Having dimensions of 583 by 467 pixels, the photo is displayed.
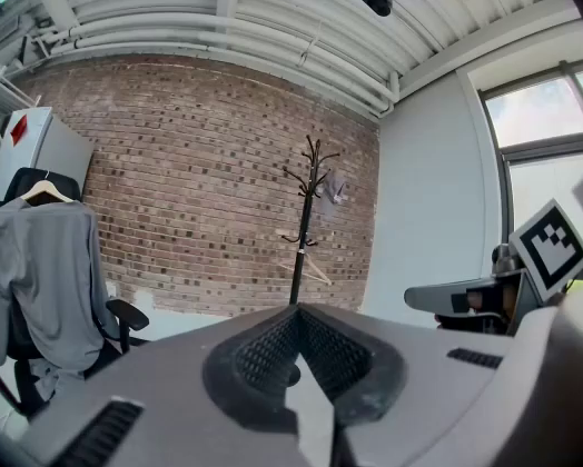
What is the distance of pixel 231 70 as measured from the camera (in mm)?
1125

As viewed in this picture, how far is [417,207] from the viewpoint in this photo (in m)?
1.272

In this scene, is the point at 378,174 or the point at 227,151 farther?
the point at 378,174

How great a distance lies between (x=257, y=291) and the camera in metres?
1.325

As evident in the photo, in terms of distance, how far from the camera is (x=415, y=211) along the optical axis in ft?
4.242

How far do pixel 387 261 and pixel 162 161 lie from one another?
7.007 ft

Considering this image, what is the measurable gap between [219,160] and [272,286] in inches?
42.67

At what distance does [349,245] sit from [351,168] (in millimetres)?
794

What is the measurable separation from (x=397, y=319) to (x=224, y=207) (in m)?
1.765

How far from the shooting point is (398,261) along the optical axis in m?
1.401

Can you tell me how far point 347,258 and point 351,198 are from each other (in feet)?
1.992

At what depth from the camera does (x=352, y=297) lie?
1672 mm

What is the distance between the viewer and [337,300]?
1.608 meters

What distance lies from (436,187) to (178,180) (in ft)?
6.723

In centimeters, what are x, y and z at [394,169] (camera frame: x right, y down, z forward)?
(110.0, -67.4, 154.5)

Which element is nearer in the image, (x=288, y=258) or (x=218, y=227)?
(x=218, y=227)

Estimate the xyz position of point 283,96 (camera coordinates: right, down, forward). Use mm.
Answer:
(-90, -1306, 1312)

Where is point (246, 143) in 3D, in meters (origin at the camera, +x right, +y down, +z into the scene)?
(-0.370, -0.721, 1.232)

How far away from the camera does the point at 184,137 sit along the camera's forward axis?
105.7 centimetres

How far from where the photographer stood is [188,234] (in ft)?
3.701
